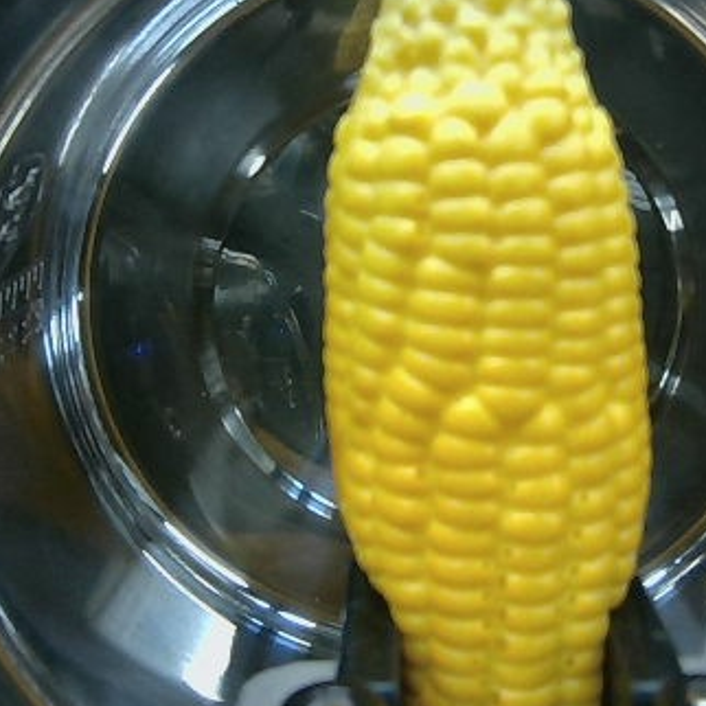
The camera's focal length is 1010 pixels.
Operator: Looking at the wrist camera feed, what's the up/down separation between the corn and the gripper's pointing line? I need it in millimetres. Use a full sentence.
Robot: Seen from the wrist camera, the corn sits off the gripper axis vertically, at 54 millimetres up.
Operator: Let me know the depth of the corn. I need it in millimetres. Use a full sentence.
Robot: The corn appears at a camera distance of 129 millimetres.
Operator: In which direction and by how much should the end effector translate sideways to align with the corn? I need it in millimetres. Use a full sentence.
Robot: I need to move sideways to line up with the corn, and the move is 3 millimetres to the left.
